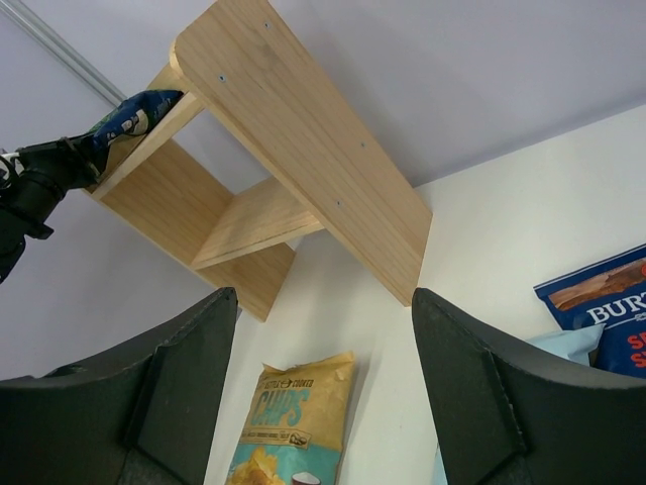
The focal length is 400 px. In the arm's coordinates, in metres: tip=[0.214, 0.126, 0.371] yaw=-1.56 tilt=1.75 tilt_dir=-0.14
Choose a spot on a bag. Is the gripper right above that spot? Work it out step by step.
Bag: at (290, 445)
Where the gripper would land: below the image
Gap right in the image ≈ -0.298 m
Gap up in the image ≈ 0.148 m
Image right, in the arm's axes = (cos(yaw), sin(yaw)) = (cos(-1.56), sin(-1.56)) = (0.011, -1.000)
Image up, in the arm's axes = (-sin(yaw), cos(yaw)) = (1.000, 0.011)
Move = gap right · image right + gap up · image up = -0.298 · (0.011, -1.000) + 0.148 · (1.000, 0.011) = (0.145, 0.300) m
Target = tip + move = (0.214, 0.126) + (0.145, 0.300) = (0.359, 0.426) m
Length of the move = √(0.145² + 0.300²) = 0.333 m
Lined up (within 0.02 m)? 0.333 ≥ 0.02, so no
